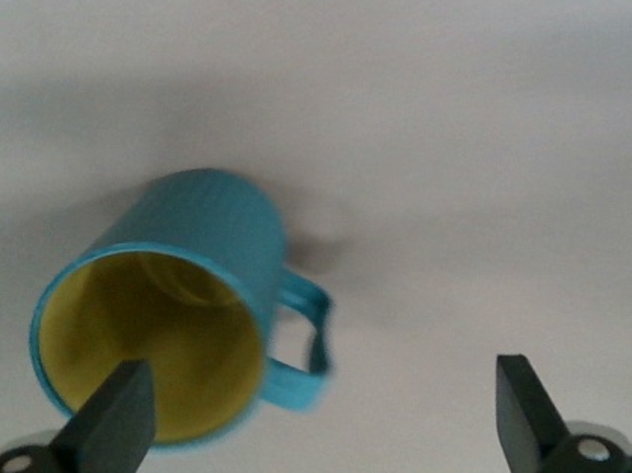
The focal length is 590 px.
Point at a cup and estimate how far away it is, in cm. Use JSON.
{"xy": [182, 287], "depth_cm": 29.0}
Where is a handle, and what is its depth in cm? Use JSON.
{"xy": [292, 387], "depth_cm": 25.6}
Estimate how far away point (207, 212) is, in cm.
24.2
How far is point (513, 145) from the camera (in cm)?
28.9
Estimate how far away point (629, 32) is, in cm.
27.6
